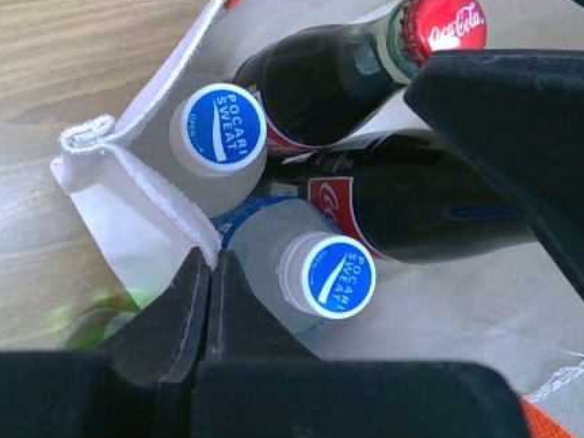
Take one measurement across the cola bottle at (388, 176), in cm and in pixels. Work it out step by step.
Physical span ≈ 5.6 cm
Edge pixels: (383, 132), (399, 260)
Span in pixels = √((399 − 383)² + (260 − 132)²) = 129 px
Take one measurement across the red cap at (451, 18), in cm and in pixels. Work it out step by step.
Physical span ≈ 2.6 cm
Edge pixels: (401, 32), (482, 10)
Span in pixels = √((482 − 401)² + (32 − 10)²) = 84 px
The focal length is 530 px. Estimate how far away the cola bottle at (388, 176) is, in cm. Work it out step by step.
Depth = focal length × physical span ÷ span in pixels = 530 × 5.6 ÷ 129 = 23.0 cm
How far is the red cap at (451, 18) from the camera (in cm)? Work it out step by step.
Depth = focal length × physical span ÷ span in pixels = 530 × 2.6 ÷ 84 = 16.4 cm
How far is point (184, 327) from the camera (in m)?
0.089
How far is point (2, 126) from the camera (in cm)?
34.7
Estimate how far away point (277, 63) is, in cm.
23.4
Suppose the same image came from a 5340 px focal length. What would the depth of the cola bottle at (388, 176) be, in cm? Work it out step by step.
Depth = focal length × physical span ÷ span in pixels = 5340 × 5.6 ÷ 129 = 231.8 cm
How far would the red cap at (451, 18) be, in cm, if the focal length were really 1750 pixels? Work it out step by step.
Depth = focal length × physical span ÷ span in pixels = 1750 × 2.6 ÷ 84 = 54.2 cm
